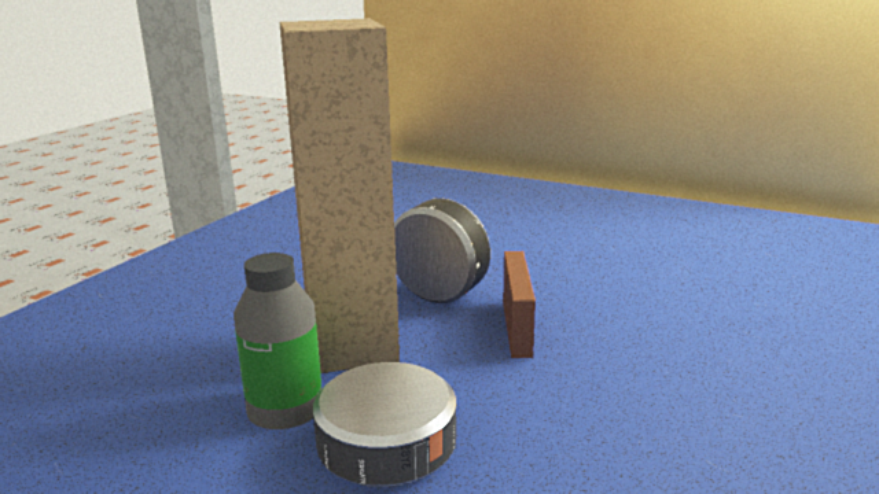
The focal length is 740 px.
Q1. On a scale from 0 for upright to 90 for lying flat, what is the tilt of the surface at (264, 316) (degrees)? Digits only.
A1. 30

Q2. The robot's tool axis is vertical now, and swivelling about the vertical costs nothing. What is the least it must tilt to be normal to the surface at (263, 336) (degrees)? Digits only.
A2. 90

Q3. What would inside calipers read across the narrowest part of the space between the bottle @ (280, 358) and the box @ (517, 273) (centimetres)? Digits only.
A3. 14

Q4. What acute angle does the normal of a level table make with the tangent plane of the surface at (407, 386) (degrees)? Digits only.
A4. 90

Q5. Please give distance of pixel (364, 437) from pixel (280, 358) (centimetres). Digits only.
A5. 8

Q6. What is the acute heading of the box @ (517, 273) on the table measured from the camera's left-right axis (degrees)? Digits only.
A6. 89

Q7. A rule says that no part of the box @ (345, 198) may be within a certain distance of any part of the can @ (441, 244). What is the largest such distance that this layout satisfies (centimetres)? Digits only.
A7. 5

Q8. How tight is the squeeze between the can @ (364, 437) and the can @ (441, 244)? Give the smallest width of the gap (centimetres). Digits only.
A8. 14

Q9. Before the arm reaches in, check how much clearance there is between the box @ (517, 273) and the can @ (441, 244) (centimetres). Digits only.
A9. 1

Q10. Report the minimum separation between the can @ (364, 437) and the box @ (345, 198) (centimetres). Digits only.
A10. 5

